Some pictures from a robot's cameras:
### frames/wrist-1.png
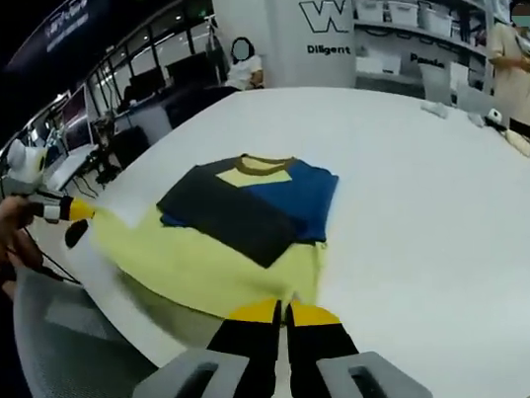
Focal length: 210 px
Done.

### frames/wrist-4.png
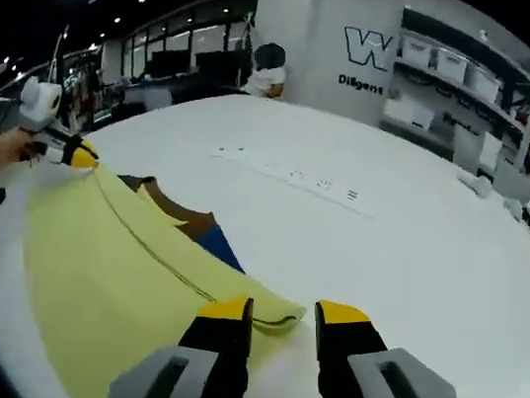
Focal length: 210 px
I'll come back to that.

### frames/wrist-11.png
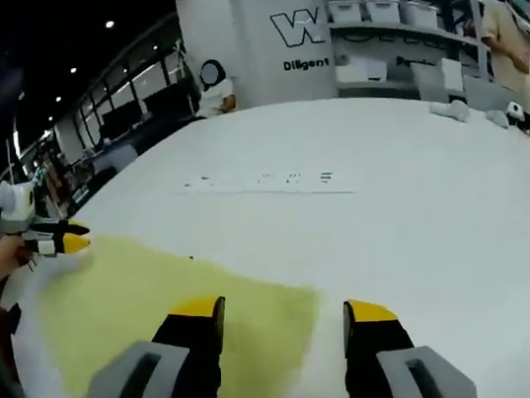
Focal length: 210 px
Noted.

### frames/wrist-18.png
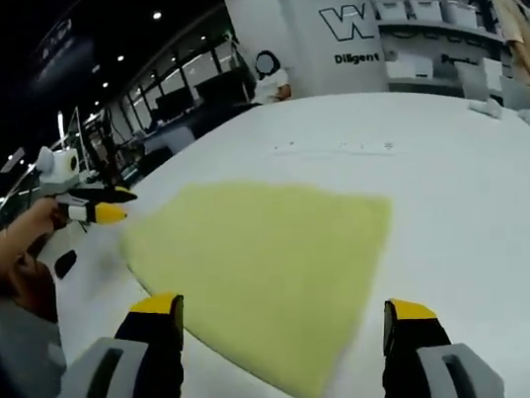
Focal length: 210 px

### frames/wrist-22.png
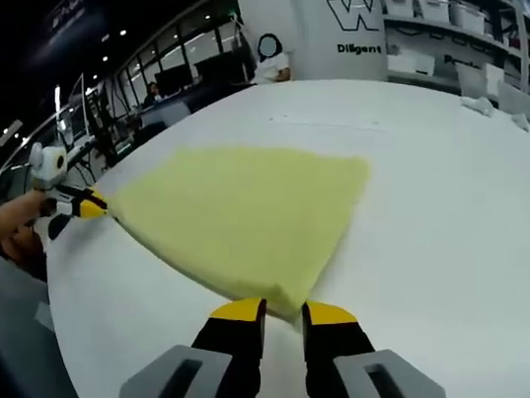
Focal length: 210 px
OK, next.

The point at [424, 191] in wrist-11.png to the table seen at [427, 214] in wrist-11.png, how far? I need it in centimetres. 4.5
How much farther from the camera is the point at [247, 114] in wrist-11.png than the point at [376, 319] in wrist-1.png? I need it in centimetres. 55.6
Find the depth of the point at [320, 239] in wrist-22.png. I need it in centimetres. 16.6
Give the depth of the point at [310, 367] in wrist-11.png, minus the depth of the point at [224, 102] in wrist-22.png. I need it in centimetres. -72.9
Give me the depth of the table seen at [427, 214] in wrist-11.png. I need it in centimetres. 16.5
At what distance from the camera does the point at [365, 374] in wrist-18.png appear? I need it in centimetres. 8.8
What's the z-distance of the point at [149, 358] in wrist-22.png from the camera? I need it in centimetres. 11.2
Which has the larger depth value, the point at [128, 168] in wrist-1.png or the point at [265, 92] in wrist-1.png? point at [265, 92] in wrist-1.png
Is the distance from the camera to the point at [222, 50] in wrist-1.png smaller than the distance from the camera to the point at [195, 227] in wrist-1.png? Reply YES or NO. NO
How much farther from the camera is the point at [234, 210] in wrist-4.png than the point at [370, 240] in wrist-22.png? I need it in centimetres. 6.6
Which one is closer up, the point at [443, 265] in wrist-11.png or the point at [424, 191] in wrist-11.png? point at [443, 265] in wrist-11.png
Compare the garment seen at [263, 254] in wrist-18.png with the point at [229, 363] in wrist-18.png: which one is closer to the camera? point at [229, 363] in wrist-18.png
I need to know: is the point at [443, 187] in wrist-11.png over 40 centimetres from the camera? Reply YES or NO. NO
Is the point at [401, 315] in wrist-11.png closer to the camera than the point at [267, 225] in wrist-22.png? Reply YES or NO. YES
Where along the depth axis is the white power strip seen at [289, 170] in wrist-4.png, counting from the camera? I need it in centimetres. 31.2
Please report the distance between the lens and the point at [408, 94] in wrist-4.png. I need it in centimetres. 165.8
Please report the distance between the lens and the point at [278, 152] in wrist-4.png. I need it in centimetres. 36.5
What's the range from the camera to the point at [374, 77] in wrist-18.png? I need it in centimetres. 184.4
